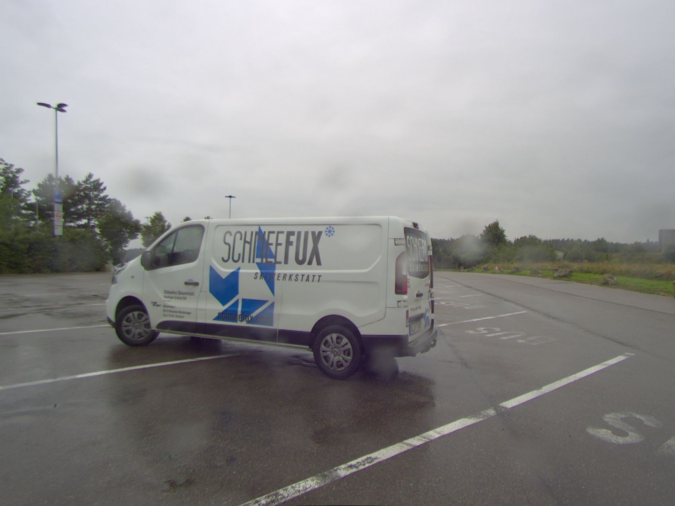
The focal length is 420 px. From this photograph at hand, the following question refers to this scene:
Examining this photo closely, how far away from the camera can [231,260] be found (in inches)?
227

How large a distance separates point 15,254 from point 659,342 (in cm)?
2884

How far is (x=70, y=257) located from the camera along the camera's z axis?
96.0 feet

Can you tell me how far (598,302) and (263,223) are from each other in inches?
469

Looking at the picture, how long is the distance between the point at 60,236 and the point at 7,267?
4.27 m

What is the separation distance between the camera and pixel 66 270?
1096 inches

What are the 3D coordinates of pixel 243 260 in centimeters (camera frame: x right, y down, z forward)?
(-128, 10, 567)

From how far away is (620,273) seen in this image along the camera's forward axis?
75.6 ft

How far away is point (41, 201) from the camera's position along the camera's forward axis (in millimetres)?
49970

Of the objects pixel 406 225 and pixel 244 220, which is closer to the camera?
pixel 406 225

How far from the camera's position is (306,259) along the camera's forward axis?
17.2ft

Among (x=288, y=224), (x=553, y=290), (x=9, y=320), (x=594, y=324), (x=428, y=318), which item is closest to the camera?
(x=428, y=318)

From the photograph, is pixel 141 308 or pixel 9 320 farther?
pixel 9 320

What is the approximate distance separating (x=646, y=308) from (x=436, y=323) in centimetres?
962

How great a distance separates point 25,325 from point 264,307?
17.6ft

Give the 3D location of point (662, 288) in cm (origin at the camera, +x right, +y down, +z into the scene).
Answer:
(1314, 136, 1652)

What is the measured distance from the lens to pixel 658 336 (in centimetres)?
774

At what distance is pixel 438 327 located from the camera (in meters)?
5.68

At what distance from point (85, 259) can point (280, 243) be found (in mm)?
29012

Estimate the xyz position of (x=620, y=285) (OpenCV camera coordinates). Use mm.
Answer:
(12602, 1406, 18263)

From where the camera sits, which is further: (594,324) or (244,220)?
(594,324)

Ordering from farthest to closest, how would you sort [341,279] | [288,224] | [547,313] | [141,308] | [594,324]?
1. [547,313]
2. [594,324]
3. [141,308]
4. [288,224]
5. [341,279]

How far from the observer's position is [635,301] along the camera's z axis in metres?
12.7
